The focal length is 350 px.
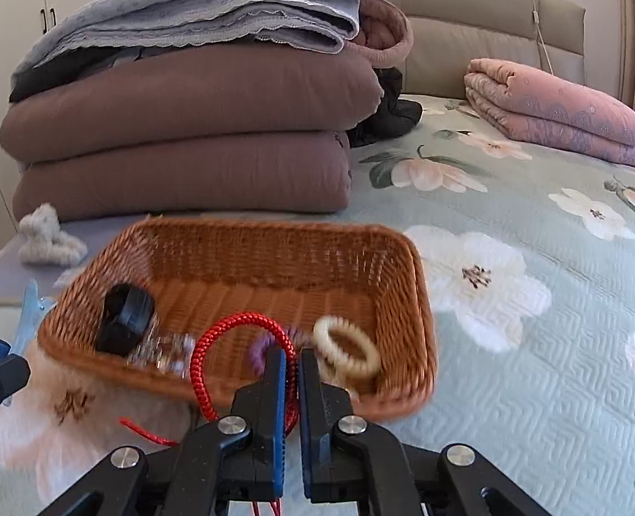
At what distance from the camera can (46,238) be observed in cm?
34.4

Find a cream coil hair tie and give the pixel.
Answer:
(346, 345)

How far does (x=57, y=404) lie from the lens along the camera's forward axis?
0.215m

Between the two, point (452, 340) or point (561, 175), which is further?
point (561, 175)

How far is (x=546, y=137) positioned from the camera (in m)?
0.817

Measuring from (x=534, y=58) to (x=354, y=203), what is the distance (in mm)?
1395

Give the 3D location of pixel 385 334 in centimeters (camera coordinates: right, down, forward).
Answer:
(5.3, 5.8, 25.8)

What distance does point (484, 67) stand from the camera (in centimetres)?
97.0

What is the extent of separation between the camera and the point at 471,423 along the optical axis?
214mm

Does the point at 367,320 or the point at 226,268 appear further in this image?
the point at 226,268

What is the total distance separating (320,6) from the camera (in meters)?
0.362

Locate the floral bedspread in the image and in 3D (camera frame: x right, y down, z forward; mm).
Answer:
(577, 345), at (256, 82, 262)

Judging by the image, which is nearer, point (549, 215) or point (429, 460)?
point (429, 460)

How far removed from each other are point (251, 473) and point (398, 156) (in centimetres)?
67.8

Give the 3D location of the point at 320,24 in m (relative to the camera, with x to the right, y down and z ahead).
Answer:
(0.010, -0.307, 0.383)

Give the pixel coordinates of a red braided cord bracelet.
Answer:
(215, 345)

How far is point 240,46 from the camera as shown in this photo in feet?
1.349

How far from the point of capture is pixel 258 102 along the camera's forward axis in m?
0.402

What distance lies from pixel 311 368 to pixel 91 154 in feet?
1.690

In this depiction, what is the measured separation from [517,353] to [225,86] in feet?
1.440
